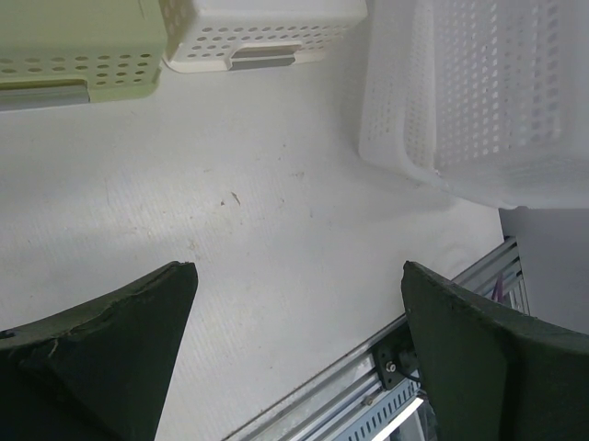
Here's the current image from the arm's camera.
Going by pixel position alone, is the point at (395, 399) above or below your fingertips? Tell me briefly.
In the image, the point at (395, 399) is below the fingertips.
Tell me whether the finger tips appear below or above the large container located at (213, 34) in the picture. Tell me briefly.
The finger tips appear below the large container located at (213, 34) in the picture.
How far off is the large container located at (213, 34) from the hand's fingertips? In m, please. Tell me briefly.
0.249 metres.
